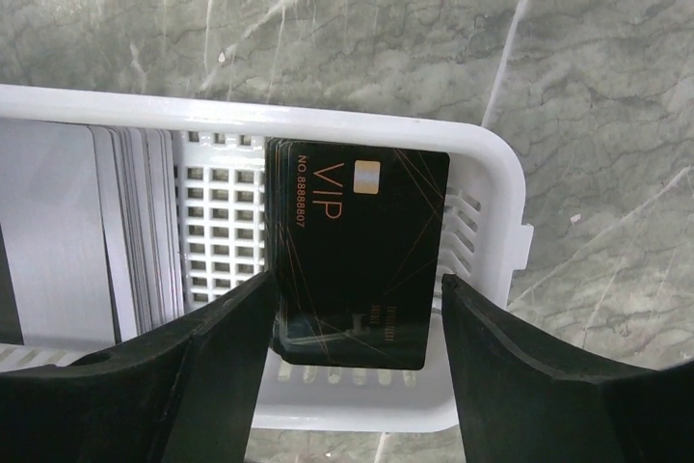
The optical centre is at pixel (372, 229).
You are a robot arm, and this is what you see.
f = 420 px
<question>Compute the offset of the black VIP card from the fingertips (where they meet when closed) in the camera frame, x right, y down, z forward, in mm.</question>
<answer>[0, -29, -9]</answer>
